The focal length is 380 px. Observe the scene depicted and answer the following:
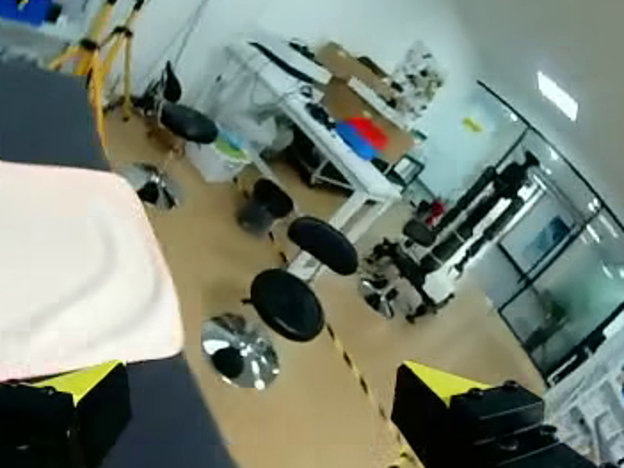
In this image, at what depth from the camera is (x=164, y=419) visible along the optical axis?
34.4 centimetres

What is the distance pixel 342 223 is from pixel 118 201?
1.351 meters

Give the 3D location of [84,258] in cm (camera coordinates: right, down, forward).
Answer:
(-28.5, 3.1, 40.9)

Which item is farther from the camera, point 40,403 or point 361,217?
point 361,217

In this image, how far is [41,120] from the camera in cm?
53.4

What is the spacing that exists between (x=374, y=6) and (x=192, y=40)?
64.82 inches

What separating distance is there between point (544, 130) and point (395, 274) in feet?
10.141

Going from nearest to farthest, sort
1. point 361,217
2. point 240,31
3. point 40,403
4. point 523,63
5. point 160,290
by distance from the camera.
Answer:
point 40,403, point 160,290, point 361,217, point 240,31, point 523,63

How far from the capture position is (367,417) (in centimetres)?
160.4

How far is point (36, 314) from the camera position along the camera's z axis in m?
0.315

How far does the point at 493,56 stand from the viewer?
12.431 ft

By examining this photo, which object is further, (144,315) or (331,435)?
(331,435)

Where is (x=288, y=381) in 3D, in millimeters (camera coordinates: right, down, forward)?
(-87, 617, 1486)

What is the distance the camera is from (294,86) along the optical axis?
2.064m

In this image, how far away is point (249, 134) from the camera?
2.682m

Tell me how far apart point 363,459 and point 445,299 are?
1.673 m

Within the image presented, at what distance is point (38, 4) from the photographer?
105.0 cm

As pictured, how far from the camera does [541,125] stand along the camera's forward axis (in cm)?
399.9

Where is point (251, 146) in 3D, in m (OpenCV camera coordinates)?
(-0.431, -0.635, 2.651)

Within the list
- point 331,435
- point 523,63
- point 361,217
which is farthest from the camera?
point 523,63

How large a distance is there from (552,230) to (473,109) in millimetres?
1907

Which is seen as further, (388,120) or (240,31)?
(388,120)

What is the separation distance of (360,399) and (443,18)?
12.104 ft
